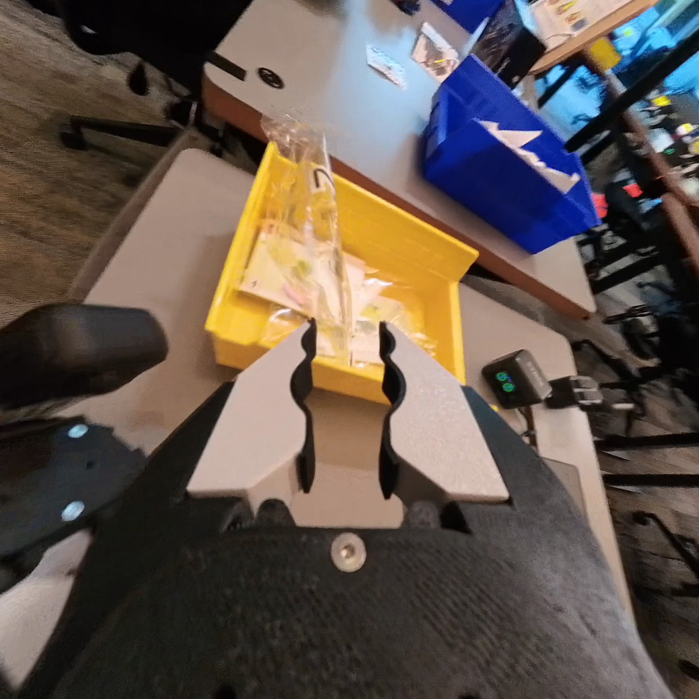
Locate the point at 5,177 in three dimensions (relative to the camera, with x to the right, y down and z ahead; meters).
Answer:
(-0.985, -0.491, 0.839)

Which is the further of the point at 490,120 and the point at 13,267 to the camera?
the point at 13,267

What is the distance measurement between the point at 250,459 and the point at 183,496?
0.048 ft

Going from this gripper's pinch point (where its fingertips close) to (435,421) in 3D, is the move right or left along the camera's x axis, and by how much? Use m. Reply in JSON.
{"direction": "right", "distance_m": 0.023}

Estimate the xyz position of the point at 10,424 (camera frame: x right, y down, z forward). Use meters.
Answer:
(-0.149, 0.033, 0.129)

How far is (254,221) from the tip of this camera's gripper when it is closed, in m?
0.209

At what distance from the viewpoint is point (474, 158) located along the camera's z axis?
41.9cm

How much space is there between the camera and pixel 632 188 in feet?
8.084

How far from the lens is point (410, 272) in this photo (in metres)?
0.417

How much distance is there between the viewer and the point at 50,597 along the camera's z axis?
107mm

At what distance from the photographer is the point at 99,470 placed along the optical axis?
143 mm

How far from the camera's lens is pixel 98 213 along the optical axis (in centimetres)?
91.9

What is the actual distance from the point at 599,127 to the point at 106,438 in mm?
1508

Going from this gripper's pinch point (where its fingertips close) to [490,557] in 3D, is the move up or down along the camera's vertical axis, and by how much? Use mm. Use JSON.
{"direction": "down", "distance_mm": 49}

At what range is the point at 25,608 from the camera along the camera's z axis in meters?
0.101

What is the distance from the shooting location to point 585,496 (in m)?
0.471

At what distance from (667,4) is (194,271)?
7197 mm

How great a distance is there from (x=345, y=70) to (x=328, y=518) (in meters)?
0.643

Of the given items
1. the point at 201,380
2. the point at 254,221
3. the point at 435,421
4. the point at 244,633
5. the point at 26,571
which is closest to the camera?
the point at 244,633

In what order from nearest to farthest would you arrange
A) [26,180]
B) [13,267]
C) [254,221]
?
[254,221] → [13,267] → [26,180]

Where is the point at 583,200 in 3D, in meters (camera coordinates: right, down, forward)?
(0.405, -0.258, 0.507)

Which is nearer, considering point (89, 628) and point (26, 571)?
point (89, 628)

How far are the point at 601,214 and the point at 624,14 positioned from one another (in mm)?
2983

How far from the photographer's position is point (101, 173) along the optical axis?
3.183ft

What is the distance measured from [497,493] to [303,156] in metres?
0.281

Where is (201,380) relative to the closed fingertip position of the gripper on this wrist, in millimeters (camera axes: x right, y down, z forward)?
(-140, 44, 124)

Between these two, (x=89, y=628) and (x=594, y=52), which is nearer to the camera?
(x=89, y=628)
